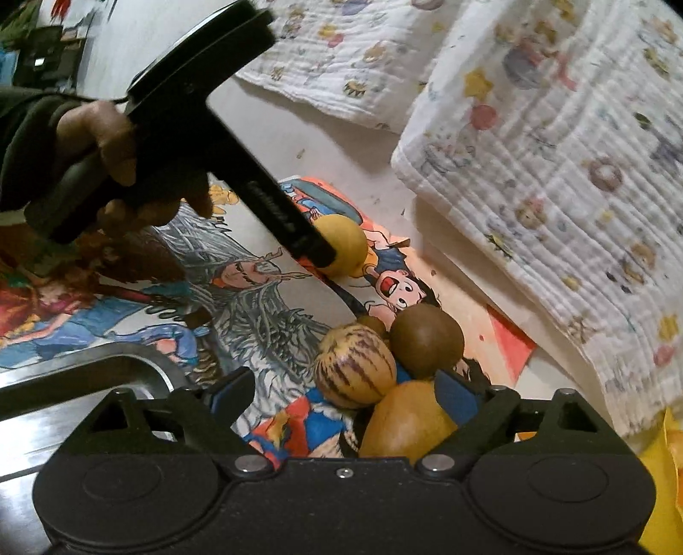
| the spot at column 211, row 106 to the striped fruit at pixel column 354, row 367 dist | 65.5cm |
| the spot at column 181, row 297 compared to the spot at column 211, row 106, nearer | the spot at column 181, row 297 |
| depth to the striped fruit at pixel column 354, row 367 | 17.9cm |
